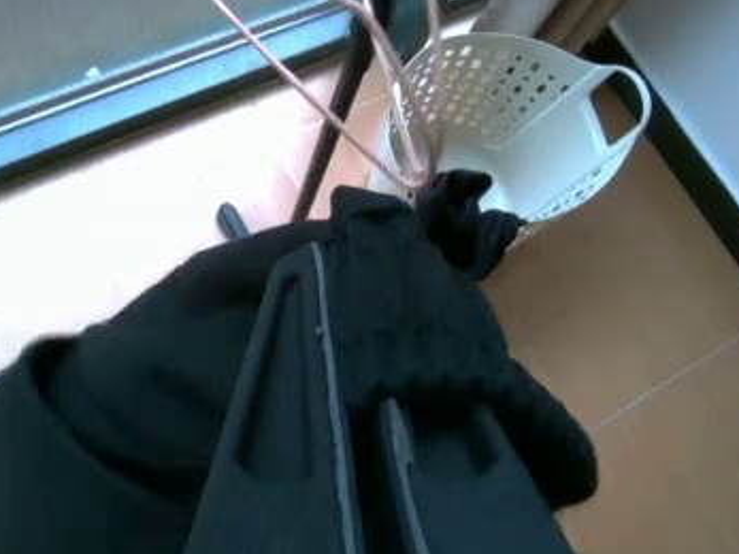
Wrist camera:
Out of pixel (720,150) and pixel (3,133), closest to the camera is pixel (3,133).
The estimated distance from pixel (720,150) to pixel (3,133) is 1.52 meters.
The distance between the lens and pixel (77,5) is 1.16 meters.
